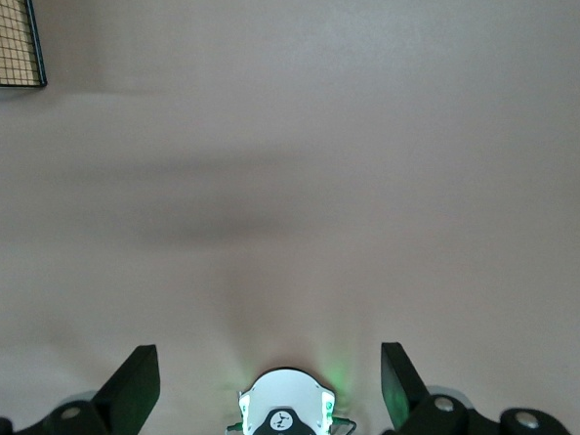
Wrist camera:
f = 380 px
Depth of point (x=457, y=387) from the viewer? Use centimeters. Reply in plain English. The range from the camera to point (x=457, y=387) is 73.8 centimeters.
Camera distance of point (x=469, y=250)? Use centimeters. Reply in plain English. In this image, the depth of point (x=469, y=250) is roughly 64.3 centimeters.
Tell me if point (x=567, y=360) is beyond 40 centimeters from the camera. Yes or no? Yes.
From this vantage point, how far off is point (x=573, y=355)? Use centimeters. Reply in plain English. The camera is separated from point (x=573, y=355) by 70.3 centimeters.
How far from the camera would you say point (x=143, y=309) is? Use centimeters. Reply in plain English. From the viewpoint of this photo, point (x=143, y=309) is 70.2 centimeters away.
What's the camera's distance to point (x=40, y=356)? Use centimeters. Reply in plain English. Seen from the camera, point (x=40, y=356) lies at a depth of 74.4 centimeters.
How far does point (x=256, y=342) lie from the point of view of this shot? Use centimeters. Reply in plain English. The distance between the lens and point (x=256, y=342) is 71.8 centimeters.
